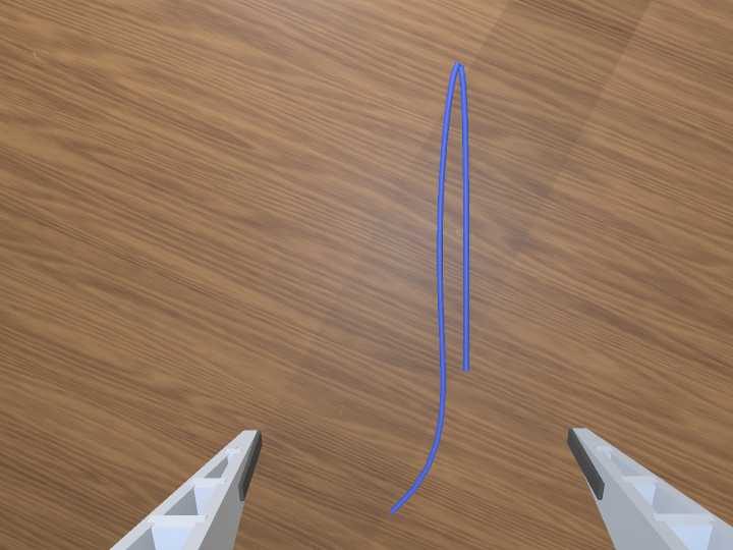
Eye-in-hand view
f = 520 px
The real-world distance between pixel x=523, y=497 and pixel x=698, y=436 is approximately 5.7 in.
In this photo, of pixel x=713, y=272 and pixel x=248, y=530, the more distant one is pixel x=248, y=530.
Going straight from pixel x=248, y=530 to pixel x=463, y=290 covers 11.1 in.
